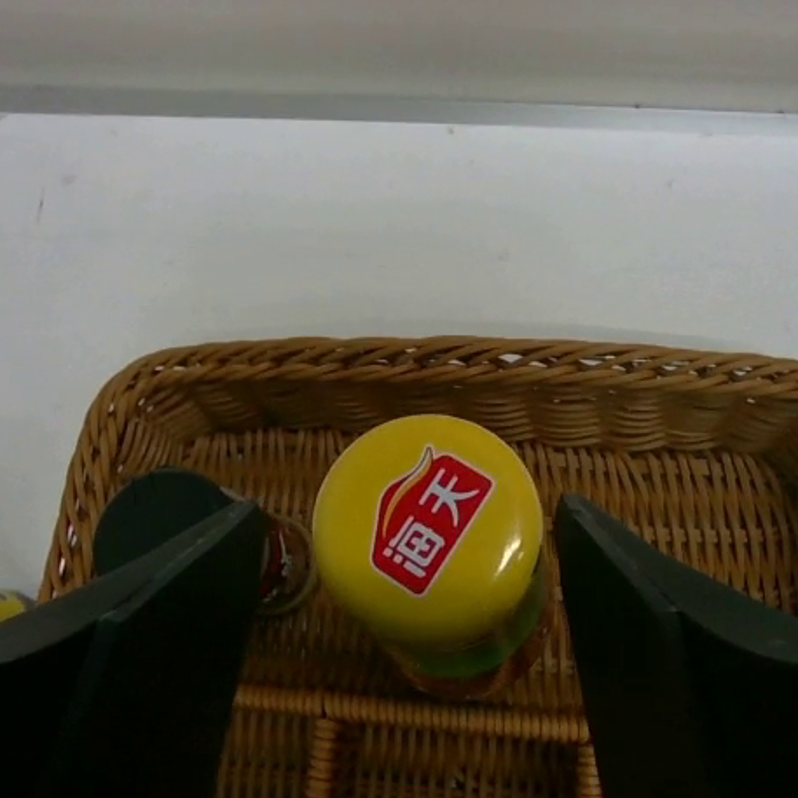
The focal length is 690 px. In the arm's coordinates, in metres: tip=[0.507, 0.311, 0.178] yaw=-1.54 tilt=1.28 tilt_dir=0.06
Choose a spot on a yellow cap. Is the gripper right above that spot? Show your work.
Yellow cap: at (428, 524)
Where the gripper would land: (407, 514)
Error right in the image ≈ 0.011 m
Error up in the image ≈ -0.016 m
Image right, in the arm's axes = (cos(yaw), sin(yaw)) = (cos(-1.54), sin(-1.54)) = (0.031, -1.000)
Image up, in the arm's axes = (-sin(yaw), cos(yaw)) = (1.000, 0.031)
Move = error right * image right + error up * image up = 0.011 * (0.031, -1.000) + (-0.016) * (1.000, 0.031) = (-0.016, -0.011) m
Target = tip + move = (0.507, 0.311) + (-0.016, -0.011) = (0.491, 0.300) m
Distance to move = sqrt((-0.016)^2 + (-0.011)^2) = 0.019 m
Lined up (within 0.02 m)? 0.019 < 0.02, so yes
